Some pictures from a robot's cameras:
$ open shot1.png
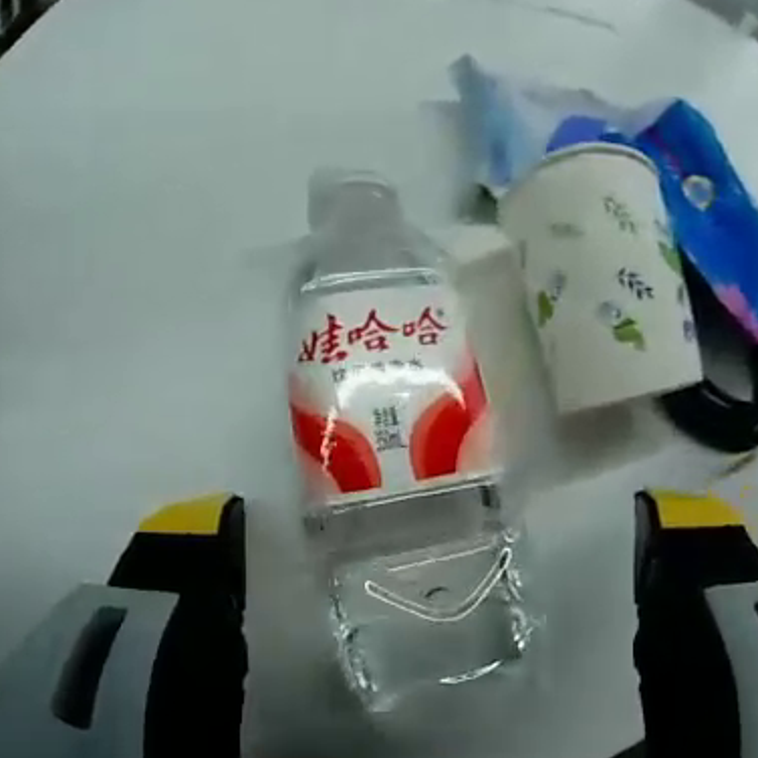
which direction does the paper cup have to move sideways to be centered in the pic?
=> Left.
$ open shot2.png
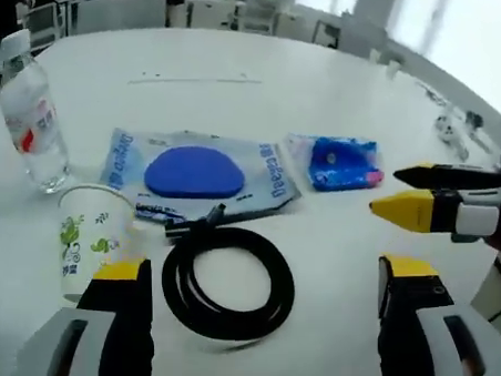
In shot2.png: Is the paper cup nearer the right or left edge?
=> Left.
